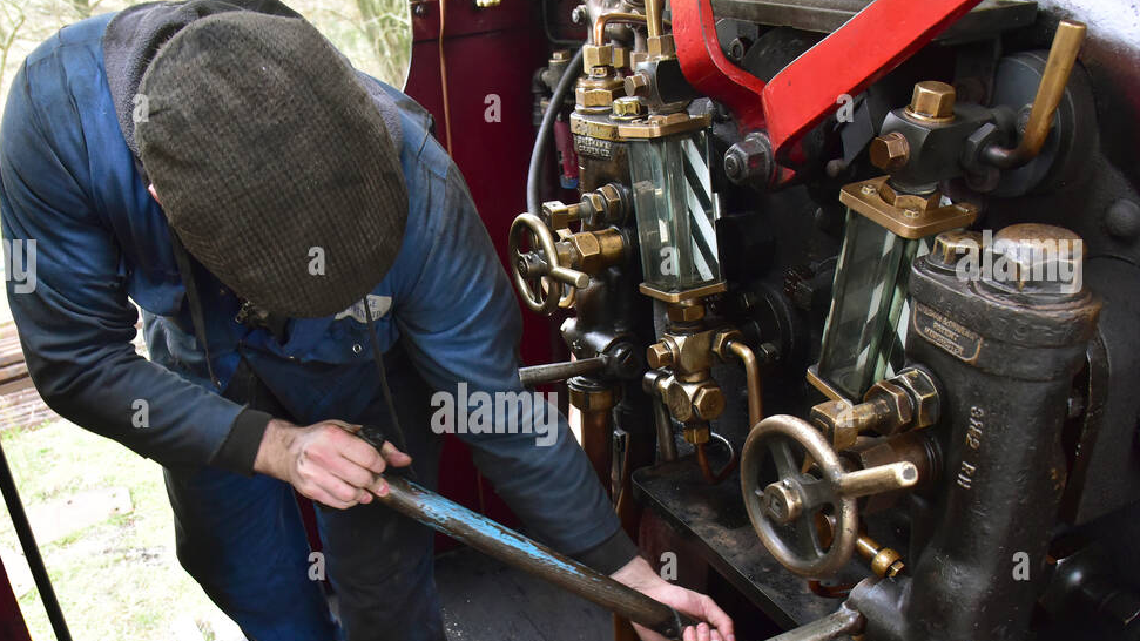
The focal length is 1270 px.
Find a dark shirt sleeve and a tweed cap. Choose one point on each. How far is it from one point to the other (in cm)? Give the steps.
Dark shirt sleeve: at (488, 363), depth ~ 147.9 cm
Tweed cap: at (271, 162), depth ~ 114.4 cm
Difference across the image ~ 24.6 cm
Depth difference = 147.9 - 114.4 = 33.5 cm
Straight-line distance = sqrt(difference across the image**2 + depth difference**2) = sqrt(24.6**2 + 33.5**2) = 41.6 cm
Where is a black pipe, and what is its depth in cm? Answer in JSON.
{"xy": [5, 477], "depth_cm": 198.9}
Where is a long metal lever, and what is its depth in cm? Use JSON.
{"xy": [524, 552], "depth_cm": 136.9}
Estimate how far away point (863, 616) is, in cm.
118.8
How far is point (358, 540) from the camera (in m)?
1.60
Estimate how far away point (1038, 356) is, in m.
1.00
